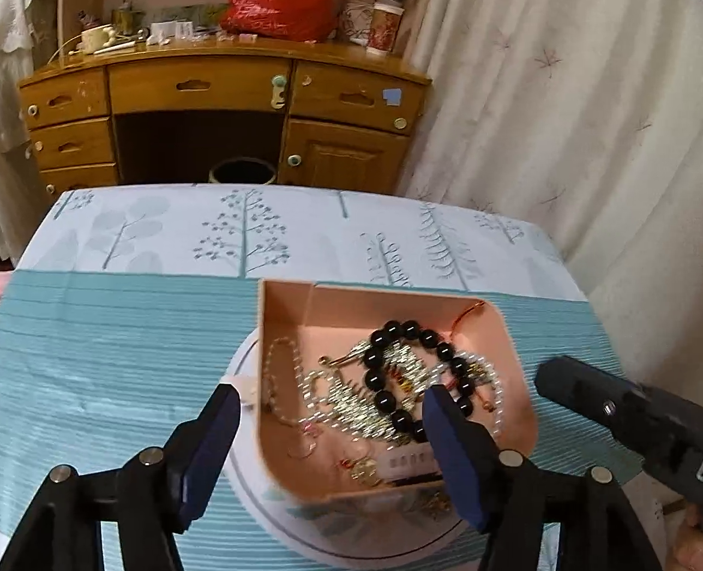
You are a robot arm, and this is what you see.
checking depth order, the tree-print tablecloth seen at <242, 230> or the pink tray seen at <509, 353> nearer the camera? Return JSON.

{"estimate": "pink tray"}

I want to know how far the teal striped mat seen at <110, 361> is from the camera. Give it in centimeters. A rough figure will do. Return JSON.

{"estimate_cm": 19}

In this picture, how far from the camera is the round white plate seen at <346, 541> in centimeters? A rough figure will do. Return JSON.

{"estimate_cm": 15}

